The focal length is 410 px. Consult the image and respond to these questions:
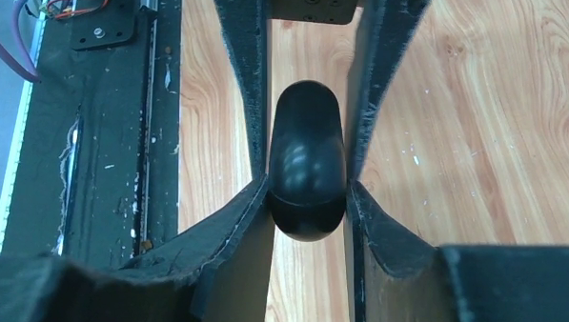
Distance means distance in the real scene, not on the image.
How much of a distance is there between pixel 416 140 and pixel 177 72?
25.0 centimetres

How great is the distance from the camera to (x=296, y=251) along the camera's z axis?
0.34 meters

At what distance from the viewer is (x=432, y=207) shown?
32.9 centimetres

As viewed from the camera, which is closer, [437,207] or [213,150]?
[437,207]

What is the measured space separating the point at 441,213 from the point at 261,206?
24.7cm

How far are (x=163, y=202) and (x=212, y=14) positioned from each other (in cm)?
20.8

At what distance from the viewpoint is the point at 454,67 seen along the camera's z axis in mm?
372

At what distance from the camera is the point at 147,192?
0.39 metres

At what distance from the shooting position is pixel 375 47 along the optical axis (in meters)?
0.13

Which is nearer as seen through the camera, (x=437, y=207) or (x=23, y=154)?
(x=437, y=207)

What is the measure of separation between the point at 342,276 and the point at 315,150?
22.5cm

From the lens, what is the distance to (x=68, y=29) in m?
0.47

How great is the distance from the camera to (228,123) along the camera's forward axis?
0.39m

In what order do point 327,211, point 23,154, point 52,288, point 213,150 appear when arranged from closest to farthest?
point 52,288
point 327,211
point 213,150
point 23,154

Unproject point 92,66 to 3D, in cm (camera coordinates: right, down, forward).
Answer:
(-19.9, -10.0, 44.3)

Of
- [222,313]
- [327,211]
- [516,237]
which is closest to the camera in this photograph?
[222,313]

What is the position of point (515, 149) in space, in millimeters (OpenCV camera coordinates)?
(199, -10, 333)

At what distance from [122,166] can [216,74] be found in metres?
0.12

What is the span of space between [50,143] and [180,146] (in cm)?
12.8

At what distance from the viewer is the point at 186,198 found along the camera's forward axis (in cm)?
37.1

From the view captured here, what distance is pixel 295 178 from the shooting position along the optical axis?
4.64 inches

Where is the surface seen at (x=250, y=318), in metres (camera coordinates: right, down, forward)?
(-0.008, 0.038, 0.103)

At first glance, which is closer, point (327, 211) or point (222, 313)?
point (222, 313)
